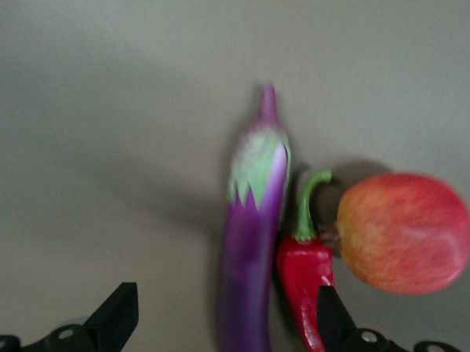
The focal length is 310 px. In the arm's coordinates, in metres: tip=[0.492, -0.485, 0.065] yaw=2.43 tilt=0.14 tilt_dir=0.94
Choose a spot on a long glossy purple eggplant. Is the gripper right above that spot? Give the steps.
Long glossy purple eggplant: pixel (253, 256)
Spot straight below the gripper: (231, 264)
Gap right in the image ≈ 0.015 m
Gap up in the image ≈ 0.007 m
Image right, in the arm's axes = (cos(yaw), sin(yaw)) = (cos(2.43), sin(2.43)) = (-0.757, 0.653)
Image up, in the arm's axes = (-sin(yaw), cos(yaw)) = (-0.653, -0.757)
Move = gap right × image right + gap up × image up = 0.015 × (-0.757, 0.653) + 0.007 × (-0.653, -0.757) = (-0.016, 0.004) m
Target = tip + move = (0.492, -0.485) + (-0.016, 0.004) = (0.476, -0.481) m
Distance to move = √((-0.016)² + 0.004²) = 0.016 m
Lined up (within 0.02 m)? 0.016 < 0.02, so yes
